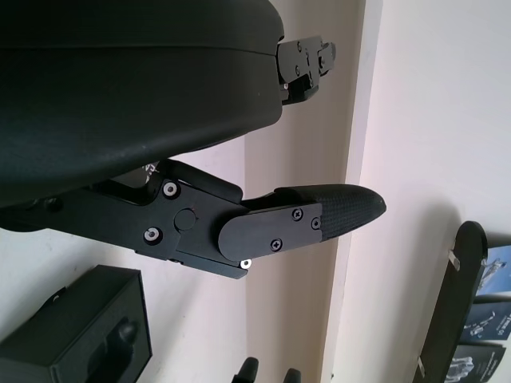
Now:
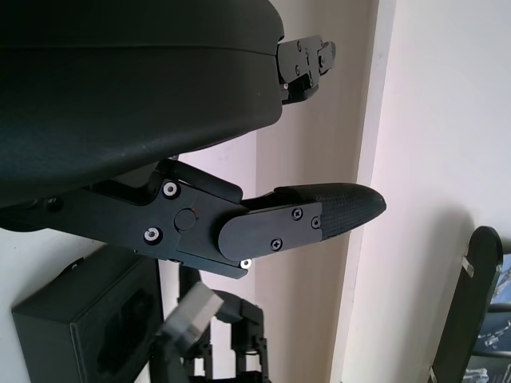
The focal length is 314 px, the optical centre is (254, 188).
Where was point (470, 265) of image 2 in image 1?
[457, 258]
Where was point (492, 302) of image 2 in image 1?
[477, 294]
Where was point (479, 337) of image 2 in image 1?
[465, 327]
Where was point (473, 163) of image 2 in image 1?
[459, 159]
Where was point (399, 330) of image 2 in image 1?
[389, 323]
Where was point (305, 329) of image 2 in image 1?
[296, 325]
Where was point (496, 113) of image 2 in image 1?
[482, 111]
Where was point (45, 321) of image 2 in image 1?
[24, 364]
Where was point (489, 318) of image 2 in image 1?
[475, 309]
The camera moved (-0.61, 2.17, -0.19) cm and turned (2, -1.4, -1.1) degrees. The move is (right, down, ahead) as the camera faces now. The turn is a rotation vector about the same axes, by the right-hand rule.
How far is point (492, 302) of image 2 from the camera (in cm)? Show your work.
In image 1: (477, 294)
Lens distortion: small
Without the rotation = (477, 294) rotated by (-2, 1.4, 1.1) degrees = (489, 313)
Parallax in y = 313 - 302 = 11 px
Pixels from centre = 313 - 188 = 125 px
Depth = (focal length * move down - pixels from centre * move ahead) / parallax = (314 * 2.17 - 125 * (-0.19)) / 11 = (681.38 - (-23.75)) / 11 = 705.13 / 11 = 64.1 cm
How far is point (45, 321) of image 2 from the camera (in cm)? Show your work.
In image 1: (24, 364)
Lens distortion: small
Without the rotation = (24, 364) rotated by (-2, 1.4, 1.1) degrees = (28, 371)
Parallax in y = 371 - 321 = 50 px
Pixels from centre = 371 - 188 = 183 px
Depth = (focal length * move down - pixels from centre * move ahead) / parallax = (314 * 2.17 - 183 * (-0.19)) / 50 = (681.38 - (-34.77)) / 50 = 716.15 / 50 = 14.3 cm
